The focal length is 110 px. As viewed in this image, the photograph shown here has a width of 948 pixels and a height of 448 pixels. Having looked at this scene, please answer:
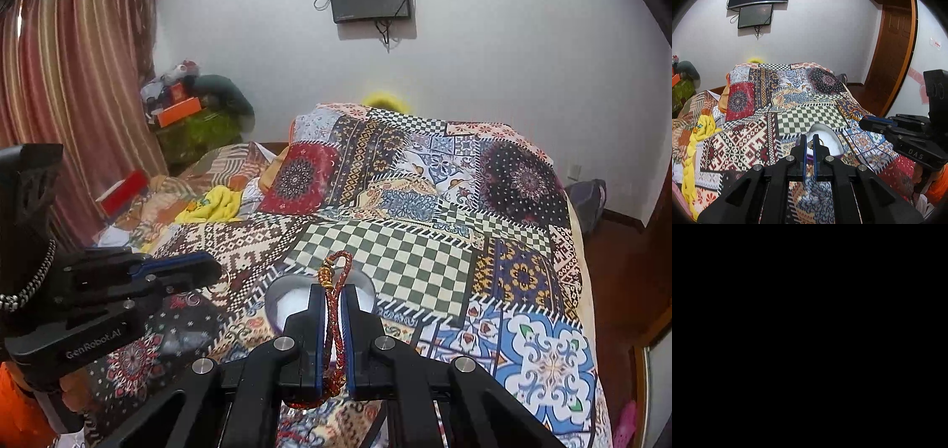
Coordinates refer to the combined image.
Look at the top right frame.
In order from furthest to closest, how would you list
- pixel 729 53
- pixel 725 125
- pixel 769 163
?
pixel 729 53 → pixel 725 125 → pixel 769 163

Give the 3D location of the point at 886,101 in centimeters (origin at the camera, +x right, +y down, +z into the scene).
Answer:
(134.1, -17.3, 151.2)

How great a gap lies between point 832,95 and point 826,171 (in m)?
0.595

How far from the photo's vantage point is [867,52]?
5.285 ft

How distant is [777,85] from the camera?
516mm

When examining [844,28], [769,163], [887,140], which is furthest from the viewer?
[844,28]

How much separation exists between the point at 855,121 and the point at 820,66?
0.592m

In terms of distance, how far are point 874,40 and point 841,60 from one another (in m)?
0.909

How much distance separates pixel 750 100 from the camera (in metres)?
0.453

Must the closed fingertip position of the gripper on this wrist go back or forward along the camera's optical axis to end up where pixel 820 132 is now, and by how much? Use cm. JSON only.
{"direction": "forward", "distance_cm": 11.6}

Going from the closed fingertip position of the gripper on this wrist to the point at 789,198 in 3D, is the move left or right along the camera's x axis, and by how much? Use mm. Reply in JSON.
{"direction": "left", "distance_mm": 35}

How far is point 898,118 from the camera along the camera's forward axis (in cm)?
12.3

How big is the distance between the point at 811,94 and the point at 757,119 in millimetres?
282

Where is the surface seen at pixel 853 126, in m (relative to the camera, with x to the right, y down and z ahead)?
(0.133, 0.049, 0.310)

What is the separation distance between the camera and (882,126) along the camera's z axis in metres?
0.117

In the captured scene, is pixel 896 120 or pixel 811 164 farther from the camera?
pixel 811 164

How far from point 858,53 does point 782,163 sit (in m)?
2.056

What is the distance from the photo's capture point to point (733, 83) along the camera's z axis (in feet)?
1.460

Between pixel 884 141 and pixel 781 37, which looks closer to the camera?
pixel 884 141

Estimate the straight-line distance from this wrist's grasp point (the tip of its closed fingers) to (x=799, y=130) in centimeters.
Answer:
14.4

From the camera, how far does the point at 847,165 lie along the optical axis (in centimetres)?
7.1

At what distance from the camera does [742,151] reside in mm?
190

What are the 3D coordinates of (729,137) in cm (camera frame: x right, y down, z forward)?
(-20.0, 6.5, 20.0)

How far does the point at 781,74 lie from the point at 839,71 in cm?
132.1

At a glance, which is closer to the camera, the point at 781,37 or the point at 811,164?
the point at 811,164

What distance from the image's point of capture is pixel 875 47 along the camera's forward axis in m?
1.485

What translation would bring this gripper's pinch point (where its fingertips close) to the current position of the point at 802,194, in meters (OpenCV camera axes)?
(-0.013, 0.108, 0.008)
